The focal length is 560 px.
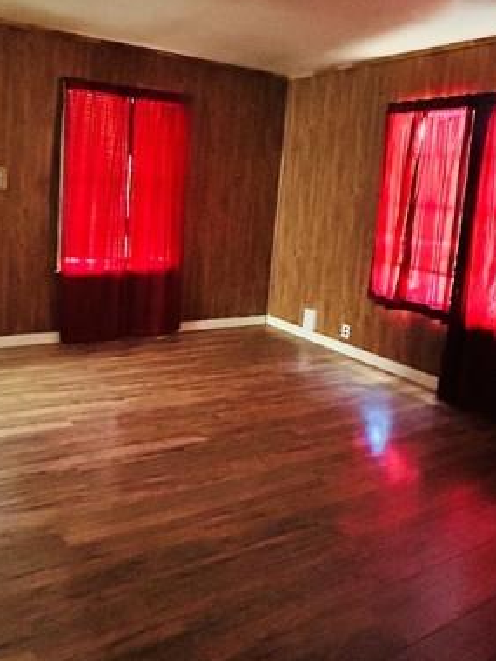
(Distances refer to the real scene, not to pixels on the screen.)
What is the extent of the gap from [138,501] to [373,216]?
3.14m

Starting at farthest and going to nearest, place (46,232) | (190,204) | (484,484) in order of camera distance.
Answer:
(190,204) > (46,232) > (484,484)

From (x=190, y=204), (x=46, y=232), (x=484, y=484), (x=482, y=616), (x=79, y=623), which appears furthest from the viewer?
(x=190, y=204)

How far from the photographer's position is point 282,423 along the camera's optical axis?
137 inches

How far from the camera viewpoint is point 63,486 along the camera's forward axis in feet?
8.16

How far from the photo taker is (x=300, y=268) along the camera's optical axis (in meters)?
5.44

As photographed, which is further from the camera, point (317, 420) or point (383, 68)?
point (383, 68)

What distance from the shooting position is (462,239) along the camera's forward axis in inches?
157

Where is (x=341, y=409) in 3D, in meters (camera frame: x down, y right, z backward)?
(0.47, 0.56, -3.81)

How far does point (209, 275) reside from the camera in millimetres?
5327

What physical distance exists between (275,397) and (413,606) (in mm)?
1846

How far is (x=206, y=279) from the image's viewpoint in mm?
5311

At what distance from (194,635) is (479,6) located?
3.35 meters

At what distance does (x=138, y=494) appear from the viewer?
252 centimetres

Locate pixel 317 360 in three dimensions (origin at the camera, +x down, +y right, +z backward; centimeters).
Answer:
(21, 53, -481)

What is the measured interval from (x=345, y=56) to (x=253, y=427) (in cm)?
305

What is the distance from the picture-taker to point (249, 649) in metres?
1.82

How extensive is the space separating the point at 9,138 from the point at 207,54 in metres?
1.85

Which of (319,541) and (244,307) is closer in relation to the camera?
(319,541)

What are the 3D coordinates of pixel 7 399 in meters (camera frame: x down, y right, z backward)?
(0.41, -1.47, -3.28)

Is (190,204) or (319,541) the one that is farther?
(190,204)

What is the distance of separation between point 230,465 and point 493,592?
115 centimetres

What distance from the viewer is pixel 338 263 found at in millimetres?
5034
